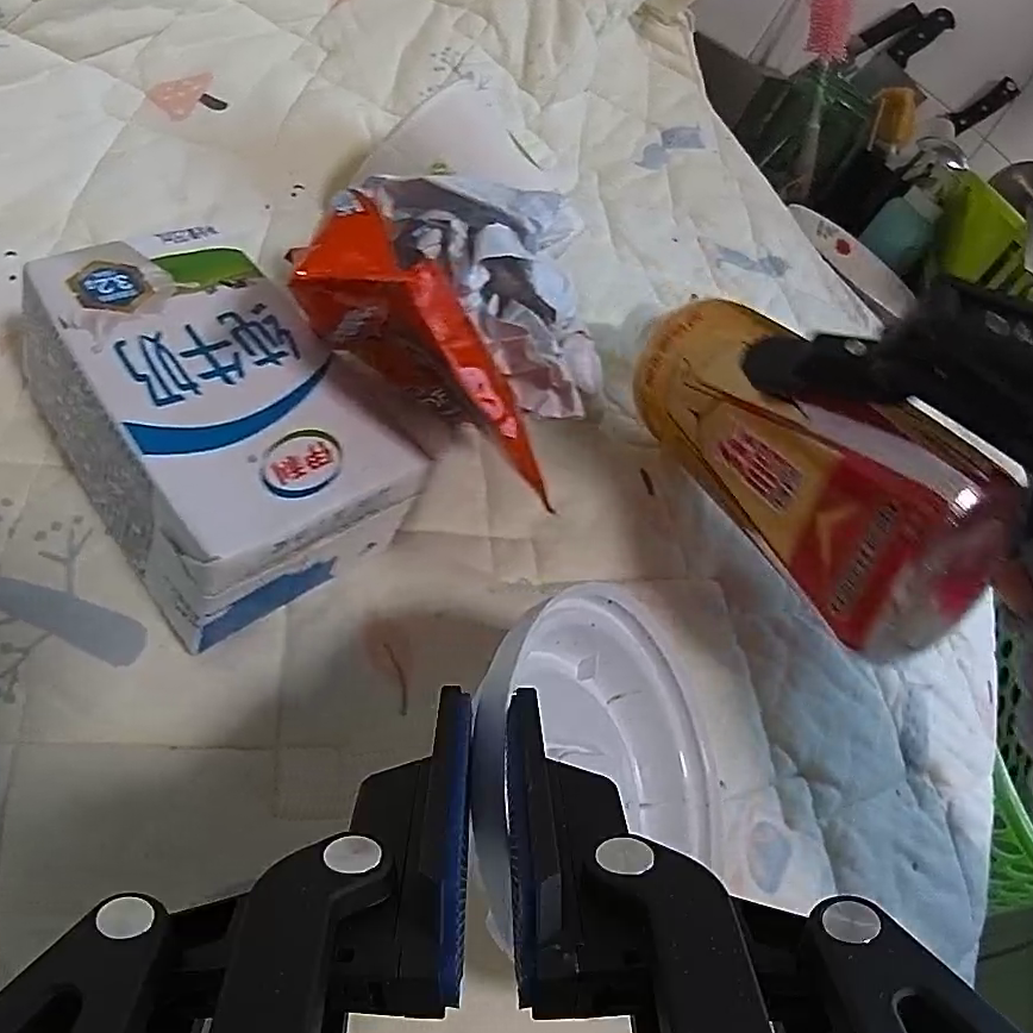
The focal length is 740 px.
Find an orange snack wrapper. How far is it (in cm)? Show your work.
Location: (381, 312)
Opposite edges: (314, 238), (535, 454)
Size in the image = √((535 − 314)² + (454 − 238)²) = 309 px
Physical size ≈ 6.6 cm
Depth = focal length × physical size / size in the image = 740 × 6.6 / 309 = 15.8 cm
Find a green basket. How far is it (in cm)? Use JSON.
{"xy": [1030, 870], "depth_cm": 31.3}
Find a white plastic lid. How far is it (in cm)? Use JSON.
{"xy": [613, 703], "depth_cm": 16.6}
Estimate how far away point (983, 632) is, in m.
0.330
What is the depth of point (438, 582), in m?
0.204
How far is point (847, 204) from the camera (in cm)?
73.5
